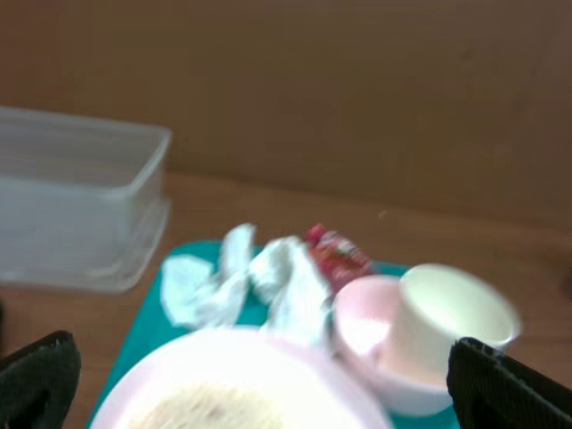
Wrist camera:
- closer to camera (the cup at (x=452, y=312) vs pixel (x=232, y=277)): the cup at (x=452, y=312)
